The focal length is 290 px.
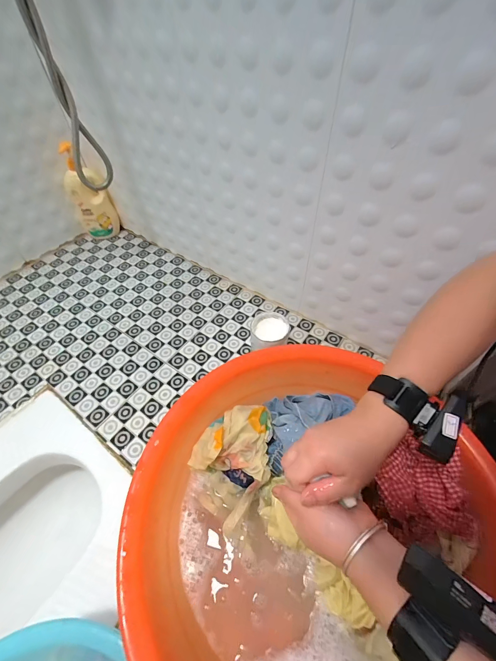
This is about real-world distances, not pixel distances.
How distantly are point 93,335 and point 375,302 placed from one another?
63.9cm

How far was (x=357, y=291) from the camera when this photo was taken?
21.94 inches

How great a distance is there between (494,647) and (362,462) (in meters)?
0.13

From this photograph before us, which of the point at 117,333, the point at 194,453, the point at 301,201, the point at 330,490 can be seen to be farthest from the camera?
the point at 117,333

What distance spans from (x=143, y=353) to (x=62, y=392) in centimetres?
18.0

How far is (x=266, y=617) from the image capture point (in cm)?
36.4

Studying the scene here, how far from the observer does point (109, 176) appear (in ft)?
2.13

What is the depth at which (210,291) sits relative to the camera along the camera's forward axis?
30.33 inches

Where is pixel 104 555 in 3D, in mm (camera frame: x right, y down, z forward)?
(-219, 346, 439)

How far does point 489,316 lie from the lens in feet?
0.90

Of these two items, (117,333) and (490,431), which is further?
(117,333)

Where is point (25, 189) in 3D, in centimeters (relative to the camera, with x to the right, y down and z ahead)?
(-58.4, -37.3, 75.4)

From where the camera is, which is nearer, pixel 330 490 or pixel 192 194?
pixel 330 490

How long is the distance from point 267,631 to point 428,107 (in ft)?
2.13

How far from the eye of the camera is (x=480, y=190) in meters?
0.35

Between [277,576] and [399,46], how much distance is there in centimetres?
65.0

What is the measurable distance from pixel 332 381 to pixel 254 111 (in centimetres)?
45.8

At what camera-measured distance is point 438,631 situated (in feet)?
0.71

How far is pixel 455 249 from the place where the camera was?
409mm

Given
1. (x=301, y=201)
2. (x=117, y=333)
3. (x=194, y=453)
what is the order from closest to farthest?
(x=194, y=453), (x=301, y=201), (x=117, y=333)

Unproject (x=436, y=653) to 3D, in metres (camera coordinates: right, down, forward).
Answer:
(0.138, 0.236, 0.209)

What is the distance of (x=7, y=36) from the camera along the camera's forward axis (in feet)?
2.00

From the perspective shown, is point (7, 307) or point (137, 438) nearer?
point (137, 438)
